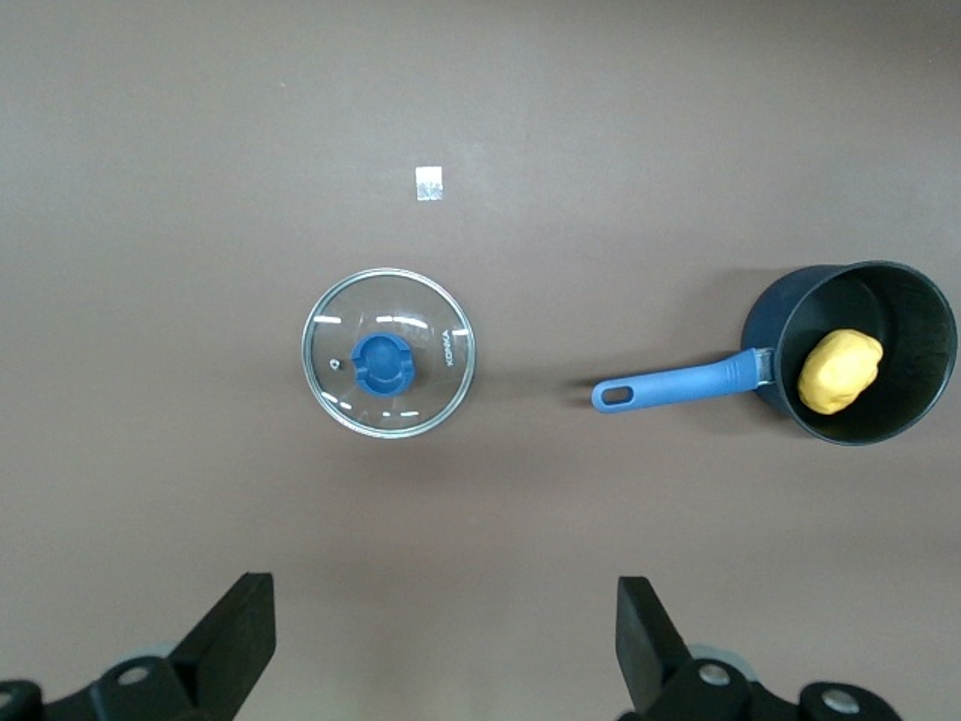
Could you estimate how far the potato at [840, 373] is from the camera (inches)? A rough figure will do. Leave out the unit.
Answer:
22
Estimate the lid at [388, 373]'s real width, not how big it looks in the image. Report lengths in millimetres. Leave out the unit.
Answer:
171
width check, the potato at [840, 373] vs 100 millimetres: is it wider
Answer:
no
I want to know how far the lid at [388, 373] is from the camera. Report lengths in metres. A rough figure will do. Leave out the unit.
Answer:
0.54
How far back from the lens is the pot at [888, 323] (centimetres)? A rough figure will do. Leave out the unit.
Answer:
58
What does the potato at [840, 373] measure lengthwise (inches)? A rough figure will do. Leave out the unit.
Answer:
3
